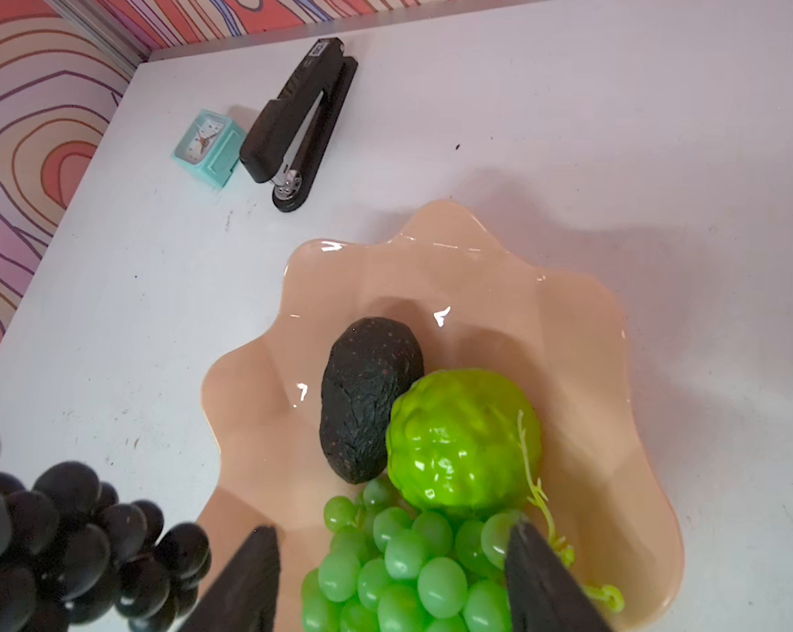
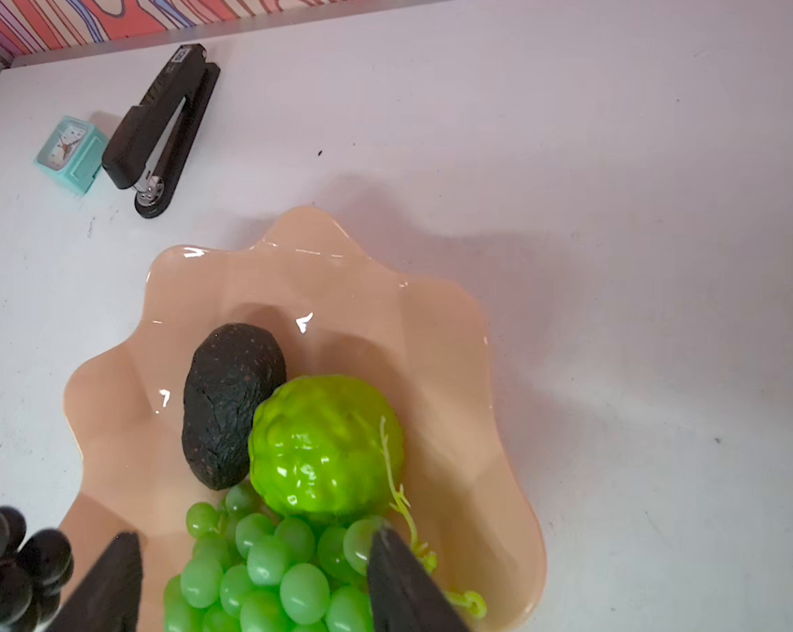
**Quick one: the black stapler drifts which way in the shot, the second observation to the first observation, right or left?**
right

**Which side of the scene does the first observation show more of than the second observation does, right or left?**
left

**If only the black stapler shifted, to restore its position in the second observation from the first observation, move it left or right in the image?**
left

